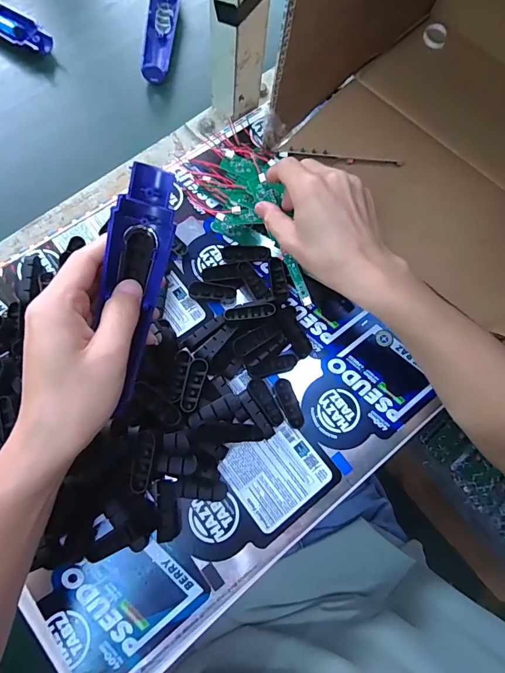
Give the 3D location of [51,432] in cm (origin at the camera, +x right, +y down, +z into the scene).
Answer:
(-11.3, 5.4, 22.2)

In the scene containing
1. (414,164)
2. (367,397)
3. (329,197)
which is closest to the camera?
(329,197)

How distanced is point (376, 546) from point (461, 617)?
138mm

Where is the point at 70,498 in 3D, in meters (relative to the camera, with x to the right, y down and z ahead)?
(-0.147, 0.131, 0.319)

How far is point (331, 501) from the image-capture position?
352 mm

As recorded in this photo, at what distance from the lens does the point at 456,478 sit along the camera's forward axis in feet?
2.162

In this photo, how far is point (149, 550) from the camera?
335 mm

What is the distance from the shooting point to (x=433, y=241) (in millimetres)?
490

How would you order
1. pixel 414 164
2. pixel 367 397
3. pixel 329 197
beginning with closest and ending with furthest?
pixel 329 197
pixel 367 397
pixel 414 164

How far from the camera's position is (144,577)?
33.0 cm

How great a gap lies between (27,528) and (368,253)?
302 mm

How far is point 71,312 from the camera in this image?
232mm

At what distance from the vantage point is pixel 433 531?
2.823ft

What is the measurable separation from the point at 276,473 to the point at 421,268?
0.316 metres

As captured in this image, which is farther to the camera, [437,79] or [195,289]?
[437,79]

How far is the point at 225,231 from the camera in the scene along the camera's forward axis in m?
0.419

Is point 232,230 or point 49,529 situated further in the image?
point 232,230

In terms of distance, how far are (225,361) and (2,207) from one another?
32.6 centimetres

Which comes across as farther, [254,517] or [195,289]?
[195,289]

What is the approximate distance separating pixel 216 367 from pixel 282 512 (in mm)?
140

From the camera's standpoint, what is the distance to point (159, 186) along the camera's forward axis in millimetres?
248

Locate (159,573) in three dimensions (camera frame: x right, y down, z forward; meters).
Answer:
(-0.078, 0.199, 0.332)

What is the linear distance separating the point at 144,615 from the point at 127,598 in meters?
0.019
